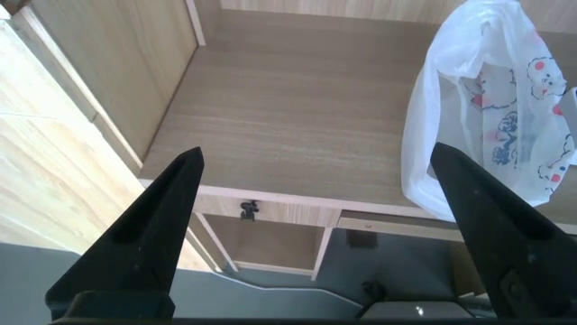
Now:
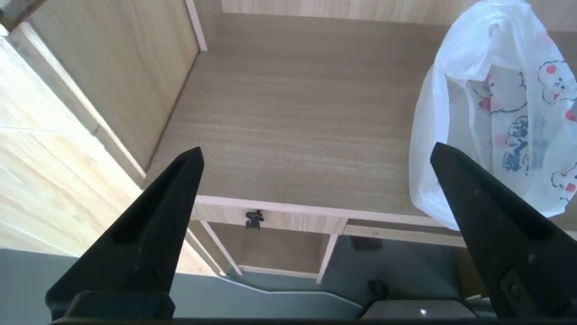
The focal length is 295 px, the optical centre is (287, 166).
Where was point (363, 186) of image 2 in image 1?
[356, 178]
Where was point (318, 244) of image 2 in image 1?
[313, 239]
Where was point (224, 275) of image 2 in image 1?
[220, 271]
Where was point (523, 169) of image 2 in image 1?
[512, 162]
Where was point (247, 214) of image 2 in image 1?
[242, 204]
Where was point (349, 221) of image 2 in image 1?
[343, 213]
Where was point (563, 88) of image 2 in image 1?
[550, 83]
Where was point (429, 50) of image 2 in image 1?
[423, 48]
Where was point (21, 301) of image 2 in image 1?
[16, 296]
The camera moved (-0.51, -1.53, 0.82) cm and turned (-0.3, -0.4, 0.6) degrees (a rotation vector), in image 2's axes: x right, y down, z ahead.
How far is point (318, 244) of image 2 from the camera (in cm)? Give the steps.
In image 1: (313, 239)
Lens distortion: small
Corrected for the turn = (313, 239) rotated by (0.3, 0.4, -0.6) degrees = (316, 237)
Shift in y = 237 - 244 = -7 px, too small to triangulate
Depth by eye: about 96.2 cm
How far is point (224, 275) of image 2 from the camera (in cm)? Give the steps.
In image 1: (220, 271)
Lens distortion: small
Corrected for the turn = (220, 271) rotated by (0.3, 0.4, -0.6) degrees = (223, 270)
Shift in y = 270 - 275 = -5 px, too small to triangulate
Depth by eye: about 102.3 cm
